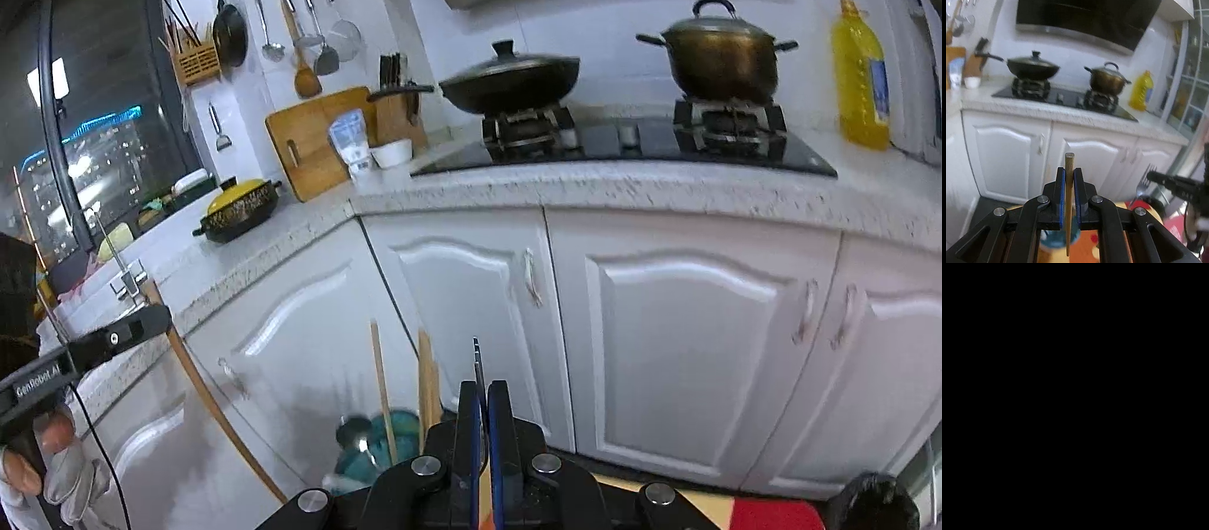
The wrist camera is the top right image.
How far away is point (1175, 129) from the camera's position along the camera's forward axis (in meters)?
0.920

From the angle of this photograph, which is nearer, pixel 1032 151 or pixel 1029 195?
pixel 1032 151

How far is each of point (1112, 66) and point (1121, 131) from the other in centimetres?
72.6

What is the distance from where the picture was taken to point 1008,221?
58 millimetres

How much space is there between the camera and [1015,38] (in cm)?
82.9

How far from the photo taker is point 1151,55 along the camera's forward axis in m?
1.023

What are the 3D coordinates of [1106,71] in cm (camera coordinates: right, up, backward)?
(16.8, 34.6, -74.5)

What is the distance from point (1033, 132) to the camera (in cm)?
59.8

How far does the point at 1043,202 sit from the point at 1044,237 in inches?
10.09

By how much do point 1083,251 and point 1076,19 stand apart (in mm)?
1192

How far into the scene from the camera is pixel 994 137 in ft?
1.902

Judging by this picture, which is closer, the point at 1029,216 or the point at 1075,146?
the point at 1029,216

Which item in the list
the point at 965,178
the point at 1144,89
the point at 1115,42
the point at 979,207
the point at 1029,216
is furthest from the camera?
the point at 1144,89

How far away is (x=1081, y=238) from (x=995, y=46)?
51.19 inches

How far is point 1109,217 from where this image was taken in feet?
0.208

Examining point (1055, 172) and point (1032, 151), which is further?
point (1055, 172)

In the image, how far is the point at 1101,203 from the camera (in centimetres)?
7.4

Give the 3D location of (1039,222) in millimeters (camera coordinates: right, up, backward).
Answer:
(-20, -49, -61)

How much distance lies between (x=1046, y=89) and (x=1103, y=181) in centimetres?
65.4

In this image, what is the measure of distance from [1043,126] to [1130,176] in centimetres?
62.6

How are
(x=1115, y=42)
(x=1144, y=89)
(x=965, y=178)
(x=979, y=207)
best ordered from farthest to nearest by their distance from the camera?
(x=1144, y=89)
(x=1115, y=42)
(x=979, y=207)
(x=965, y=178)

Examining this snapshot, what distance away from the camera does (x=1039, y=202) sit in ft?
0.240

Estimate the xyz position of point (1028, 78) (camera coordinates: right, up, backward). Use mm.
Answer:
(-264, 294, -700)
